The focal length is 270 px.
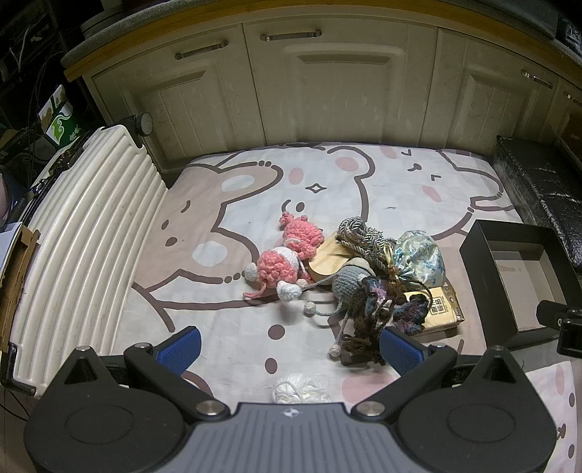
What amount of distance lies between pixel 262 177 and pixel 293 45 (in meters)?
0.270

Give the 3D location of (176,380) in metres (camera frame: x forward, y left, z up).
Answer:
(0.071, 0.034, -0.034)

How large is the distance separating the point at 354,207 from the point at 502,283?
0.870ft

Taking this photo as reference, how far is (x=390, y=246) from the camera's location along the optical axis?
342mm

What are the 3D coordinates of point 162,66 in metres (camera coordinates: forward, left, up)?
(0.382, 0.252, 0.393)

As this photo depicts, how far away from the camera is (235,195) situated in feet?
1.608

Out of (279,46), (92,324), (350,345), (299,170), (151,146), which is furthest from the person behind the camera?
(151,146)

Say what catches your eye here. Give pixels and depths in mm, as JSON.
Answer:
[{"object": "cartoon-print mat", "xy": [232, 328], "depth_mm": 347}]

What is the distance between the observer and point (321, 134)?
54.0 cm

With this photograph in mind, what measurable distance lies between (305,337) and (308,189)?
0.892 ft

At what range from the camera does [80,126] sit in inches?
17.75

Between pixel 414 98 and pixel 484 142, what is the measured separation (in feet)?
0.744

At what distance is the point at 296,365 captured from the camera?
12.19 inches

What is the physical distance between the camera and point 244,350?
0.328 meters

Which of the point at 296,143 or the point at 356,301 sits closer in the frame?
the point at 356,301

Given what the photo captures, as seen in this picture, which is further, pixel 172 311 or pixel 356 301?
pixel 172 311

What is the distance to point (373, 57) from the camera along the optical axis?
1.224 ft

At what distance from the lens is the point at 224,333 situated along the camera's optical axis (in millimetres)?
344
